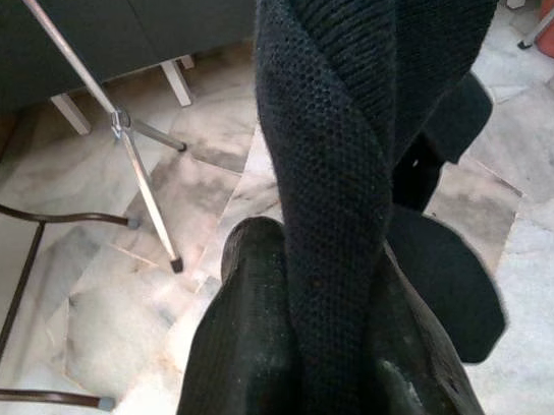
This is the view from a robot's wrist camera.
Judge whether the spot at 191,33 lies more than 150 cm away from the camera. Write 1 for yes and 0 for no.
0
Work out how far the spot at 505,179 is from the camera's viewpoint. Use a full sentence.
Seen from the camera, the spot at 505,179 lies at a depth of 87.7 cm.
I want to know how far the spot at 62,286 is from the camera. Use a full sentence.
The spot at 62,286 sits 99.5 cm from the camera.
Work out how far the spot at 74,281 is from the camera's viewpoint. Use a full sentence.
The spot at 74,281 appears at a camera distance of 99.7 cm.
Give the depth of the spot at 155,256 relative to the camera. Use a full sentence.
The spot at 155,256 has a depth from the camera of 98.5 cm.
